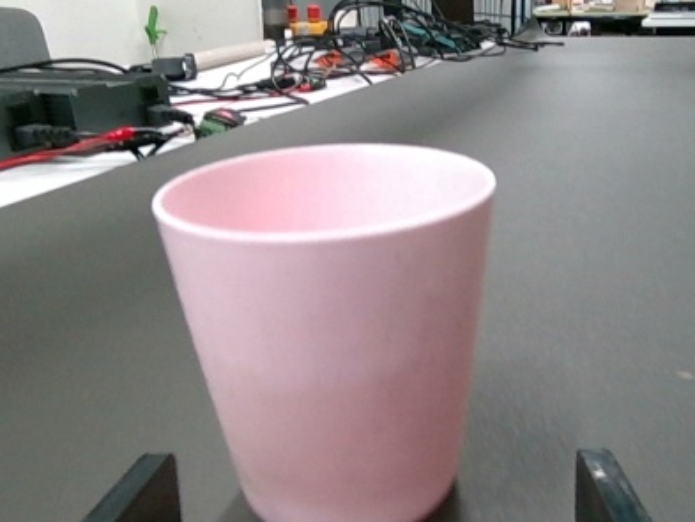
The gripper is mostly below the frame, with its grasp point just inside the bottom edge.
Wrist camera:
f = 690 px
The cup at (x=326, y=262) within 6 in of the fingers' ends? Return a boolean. True
